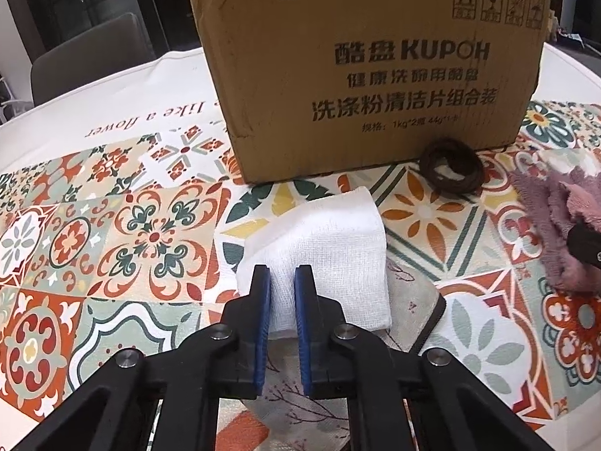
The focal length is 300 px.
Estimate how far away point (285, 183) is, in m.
0.214
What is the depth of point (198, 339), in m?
0.075
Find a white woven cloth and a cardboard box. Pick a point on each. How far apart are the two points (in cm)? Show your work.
White woven cloth: at (335, 234), depth ≈ 13.8 cm
Cardboard box: at (346, 54), depth ≈ 14.5 cm
Difference across the image ≈ 9.3 cm
Depth difference = 14.5 − 13.8 = 0.7 cm
Distance = √(difference across the image² + depth difference²) = √(9.3² + 0.7²) = 9.3 cm
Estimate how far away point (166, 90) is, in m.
0.384
